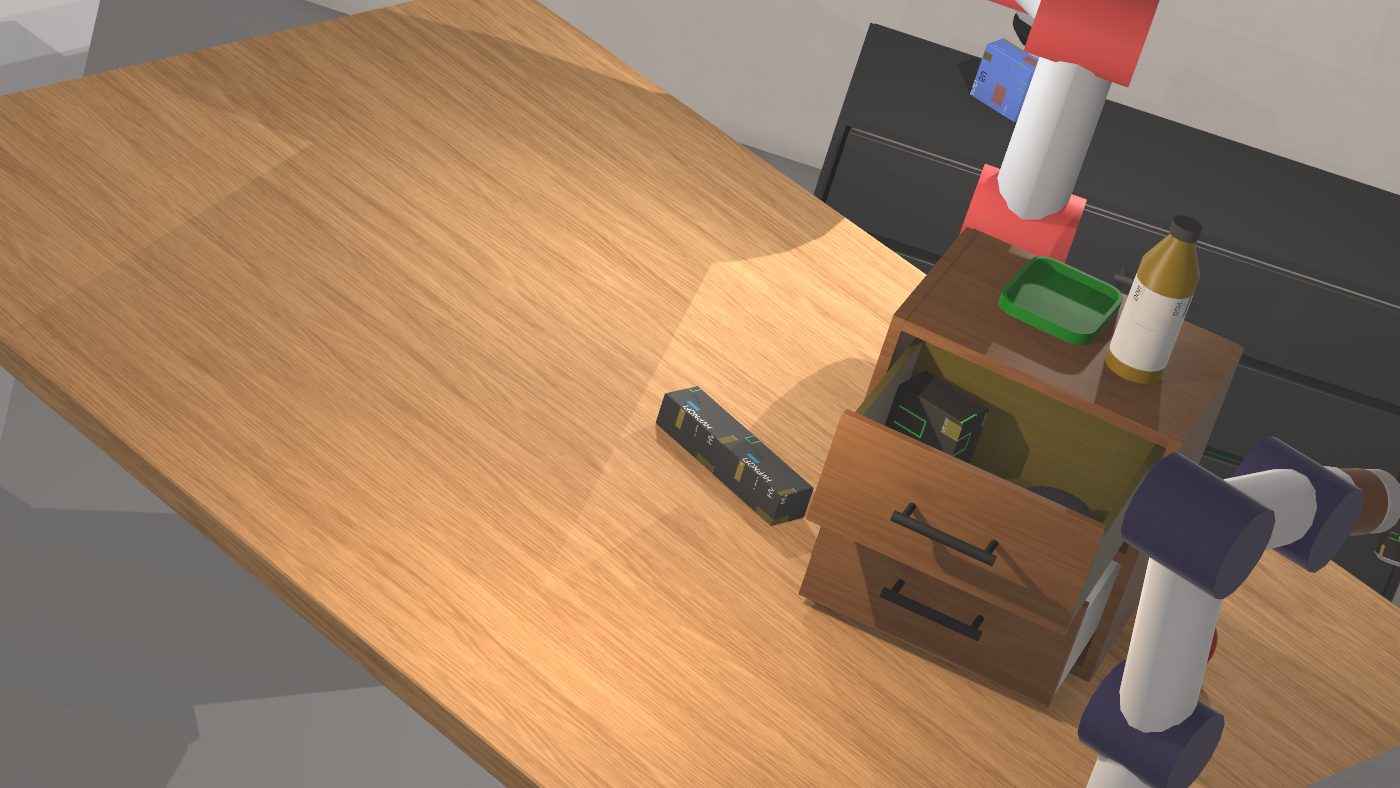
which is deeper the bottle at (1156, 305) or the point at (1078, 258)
The point at (1078, 258).
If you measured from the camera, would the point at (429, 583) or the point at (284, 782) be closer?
The point at (429, 583).
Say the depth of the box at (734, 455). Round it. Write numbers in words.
Four hundred sixty-five centimetres.
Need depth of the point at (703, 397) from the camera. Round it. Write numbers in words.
Four hundred seventy-three centimetres.
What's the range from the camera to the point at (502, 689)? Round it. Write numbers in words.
Four hundred twenty-six centimetres.
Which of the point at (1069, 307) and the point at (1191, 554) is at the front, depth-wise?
The point at (1191, 554).
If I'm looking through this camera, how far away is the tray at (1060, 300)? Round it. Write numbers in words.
Four hundred fifty-seven centimetres.
